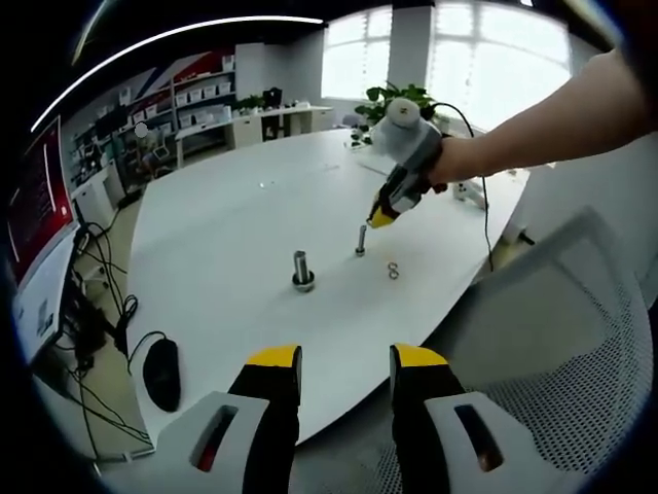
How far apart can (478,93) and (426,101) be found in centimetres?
177.3

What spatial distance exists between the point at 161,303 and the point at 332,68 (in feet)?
14.89

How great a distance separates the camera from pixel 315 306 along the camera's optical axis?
319mm

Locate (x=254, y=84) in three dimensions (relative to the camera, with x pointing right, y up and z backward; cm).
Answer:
(-211.5, 397.7, -378.7)

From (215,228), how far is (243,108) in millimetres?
3362

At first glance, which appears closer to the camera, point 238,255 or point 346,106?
point 238,255

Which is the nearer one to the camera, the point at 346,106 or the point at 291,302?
the point at 291,302

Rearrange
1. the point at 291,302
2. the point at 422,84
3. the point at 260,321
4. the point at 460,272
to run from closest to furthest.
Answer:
the point at 260,321 < the point at 291,302 < the point at 460,272 < the point at 422,84

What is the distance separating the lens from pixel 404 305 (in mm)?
324

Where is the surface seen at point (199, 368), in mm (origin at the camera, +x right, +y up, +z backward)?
(-198, -164, -220)

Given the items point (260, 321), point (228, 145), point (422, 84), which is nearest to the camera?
point (260, 321)

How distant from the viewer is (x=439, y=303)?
328 millimetres

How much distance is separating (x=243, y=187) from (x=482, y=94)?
2676 millimetres

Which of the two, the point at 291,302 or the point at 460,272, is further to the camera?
the point at 460,272

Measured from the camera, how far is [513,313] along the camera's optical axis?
22.6 cm

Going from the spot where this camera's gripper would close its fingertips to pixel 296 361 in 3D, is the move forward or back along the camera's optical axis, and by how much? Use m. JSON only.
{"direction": "back", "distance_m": 0.036}

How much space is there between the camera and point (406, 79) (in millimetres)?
2157

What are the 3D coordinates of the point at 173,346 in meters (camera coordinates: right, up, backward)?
(-0.252, -0.143, -0.227)

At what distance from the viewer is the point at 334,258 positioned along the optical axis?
1.298 feet

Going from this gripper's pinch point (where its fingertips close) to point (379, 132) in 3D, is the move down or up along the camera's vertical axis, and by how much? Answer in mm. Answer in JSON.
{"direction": "up", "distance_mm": 191}

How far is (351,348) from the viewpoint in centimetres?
27.0

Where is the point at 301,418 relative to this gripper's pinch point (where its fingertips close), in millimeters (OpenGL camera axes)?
(-45, -145, -71)

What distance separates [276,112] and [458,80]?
2.56 meters

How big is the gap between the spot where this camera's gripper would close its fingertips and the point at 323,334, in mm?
174

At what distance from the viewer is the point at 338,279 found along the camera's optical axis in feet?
1.18

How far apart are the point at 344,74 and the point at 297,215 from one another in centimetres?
396.3

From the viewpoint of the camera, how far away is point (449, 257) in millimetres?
412
